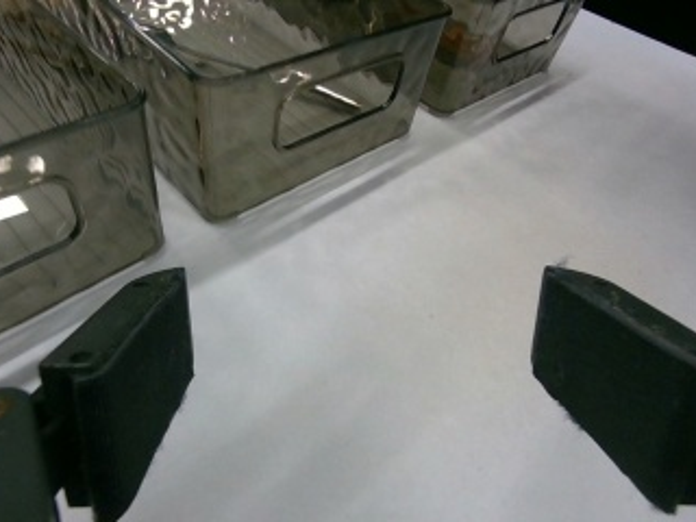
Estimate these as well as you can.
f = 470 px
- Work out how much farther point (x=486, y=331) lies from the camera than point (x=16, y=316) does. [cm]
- The gap is 4.4 centimeters.
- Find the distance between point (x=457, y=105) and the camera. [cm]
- Point (x=457, y=105) sits about 32.2 centimeters away.
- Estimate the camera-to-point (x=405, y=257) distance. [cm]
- The camera is 23.5 centimeters from point (x=405, y=257).
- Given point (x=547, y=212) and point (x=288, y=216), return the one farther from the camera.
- Point (x=547, y=212).
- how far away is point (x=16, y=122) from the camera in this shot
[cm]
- Maybe 24.5 centimeters.
